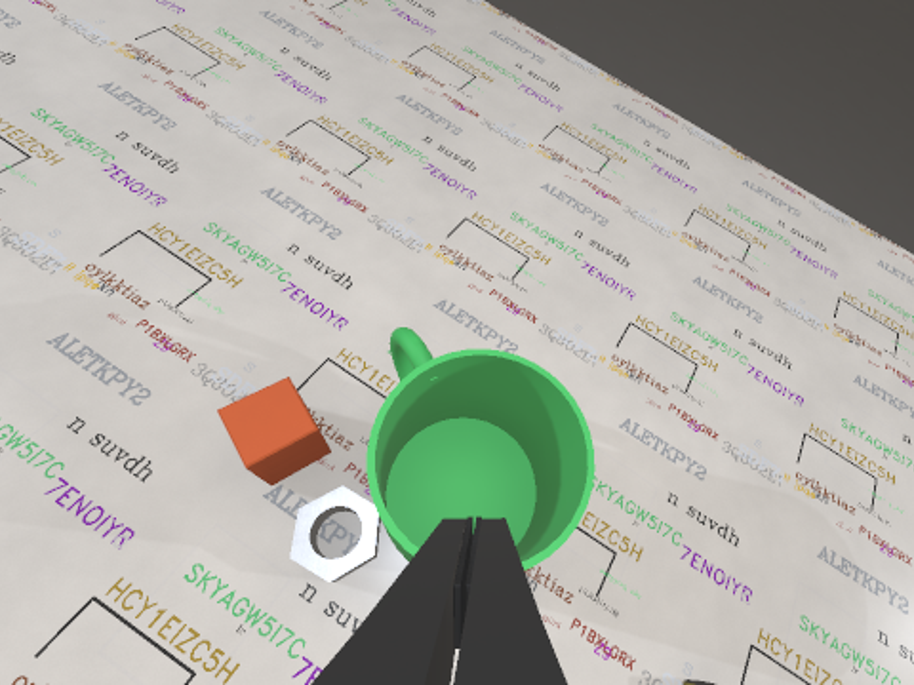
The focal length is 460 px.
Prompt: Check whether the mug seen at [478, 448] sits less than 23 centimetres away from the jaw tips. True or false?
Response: true

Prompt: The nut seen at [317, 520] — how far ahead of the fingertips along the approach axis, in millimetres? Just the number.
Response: 102

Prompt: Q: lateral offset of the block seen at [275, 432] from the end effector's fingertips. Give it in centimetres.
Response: 10.1 left

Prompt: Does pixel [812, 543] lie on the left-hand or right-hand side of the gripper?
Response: right

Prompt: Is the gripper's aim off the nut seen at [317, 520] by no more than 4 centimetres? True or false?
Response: false

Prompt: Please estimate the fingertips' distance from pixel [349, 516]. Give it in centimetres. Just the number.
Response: 15.0

